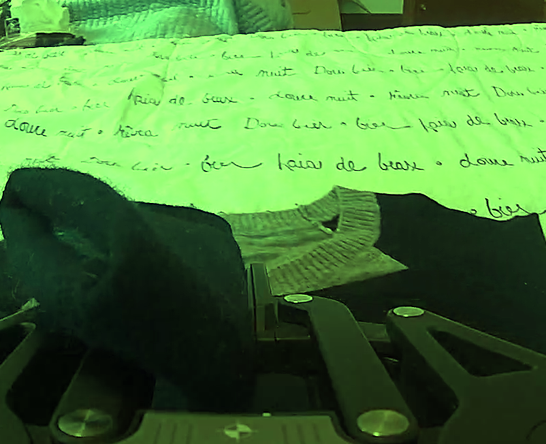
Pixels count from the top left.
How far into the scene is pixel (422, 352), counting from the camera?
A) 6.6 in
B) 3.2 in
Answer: B
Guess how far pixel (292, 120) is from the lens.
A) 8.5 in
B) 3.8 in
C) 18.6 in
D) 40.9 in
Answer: C
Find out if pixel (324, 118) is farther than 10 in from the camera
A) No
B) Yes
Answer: B
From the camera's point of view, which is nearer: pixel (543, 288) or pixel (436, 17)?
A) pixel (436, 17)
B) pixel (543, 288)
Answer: B
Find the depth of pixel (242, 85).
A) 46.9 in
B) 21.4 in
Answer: B
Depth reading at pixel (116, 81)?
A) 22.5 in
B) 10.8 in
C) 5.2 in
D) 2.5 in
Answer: A
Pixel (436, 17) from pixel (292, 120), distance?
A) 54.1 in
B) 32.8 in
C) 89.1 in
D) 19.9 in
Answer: C
